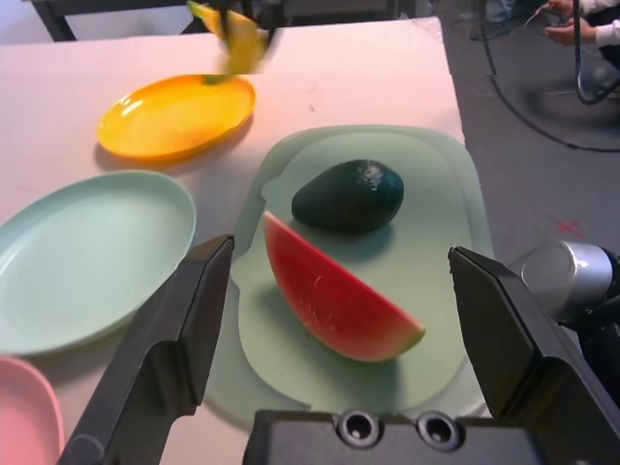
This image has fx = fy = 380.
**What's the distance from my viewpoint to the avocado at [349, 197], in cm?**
about 30.0 centimetres

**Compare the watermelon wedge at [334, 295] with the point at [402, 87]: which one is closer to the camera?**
the watermelon wedge at [334, 295]

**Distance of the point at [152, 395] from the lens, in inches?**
about 3.1 inches

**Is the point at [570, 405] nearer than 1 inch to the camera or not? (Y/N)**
N

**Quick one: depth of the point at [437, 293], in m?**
about 0.277 metres

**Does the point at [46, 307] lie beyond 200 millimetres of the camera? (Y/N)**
Y

